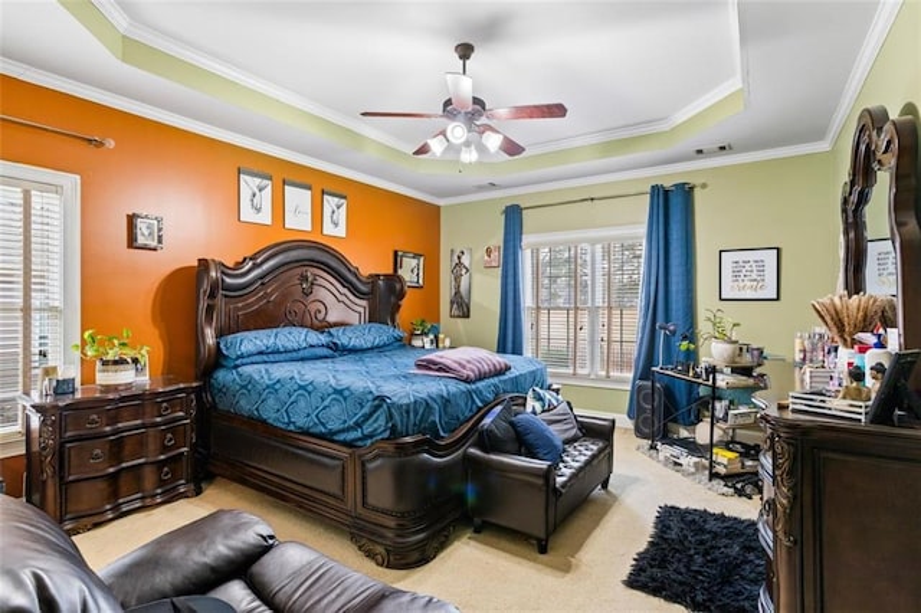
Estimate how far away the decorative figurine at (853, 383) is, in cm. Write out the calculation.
Opposite edges: (853, 365), (853, 401)
True span ≈ 11.8 cm
Span in pixels = 401 − 365 = 36 px
Focal length ≈ 450 px
Depth = focal length × true span / span in pixels = 450 × 11.8 / 36 = 147.5 cm
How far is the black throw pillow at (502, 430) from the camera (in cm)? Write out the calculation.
Opposite edges: (504, 400), (504, 453)
True span ≈ 33.4 cm
Span in pixels = 453 − 400 = 53 px
Depth = focal length × true span / span in pixels = 450 × 33.4 / 53 = 283.6 cm
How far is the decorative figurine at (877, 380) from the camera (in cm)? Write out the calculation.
Opposite edges: (883, 363), (871, 396)
True span ≈ 11.9 cm
Span in pixels = √((883 − 871)² + (396 − 363)²) = 35 px
Depth = focal length × true span / span in pixels = 450 × 11.9 / 35 = 153.0 cm
